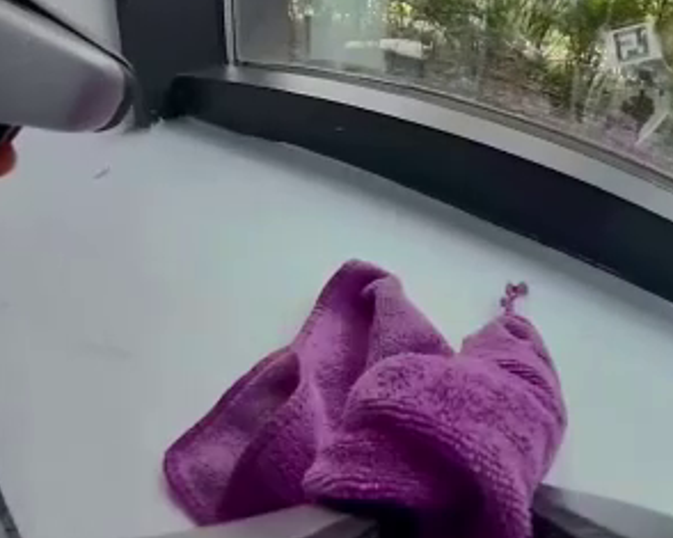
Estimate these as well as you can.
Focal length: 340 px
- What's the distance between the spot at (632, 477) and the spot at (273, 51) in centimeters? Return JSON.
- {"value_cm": 54}
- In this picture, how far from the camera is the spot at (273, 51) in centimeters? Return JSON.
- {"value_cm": 43}
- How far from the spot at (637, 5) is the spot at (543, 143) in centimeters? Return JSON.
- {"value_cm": 13}
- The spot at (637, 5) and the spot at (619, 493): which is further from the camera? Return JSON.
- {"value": "spot at (637, 5)"}
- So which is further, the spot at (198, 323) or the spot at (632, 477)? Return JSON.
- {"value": "spot at (198, 323)"}
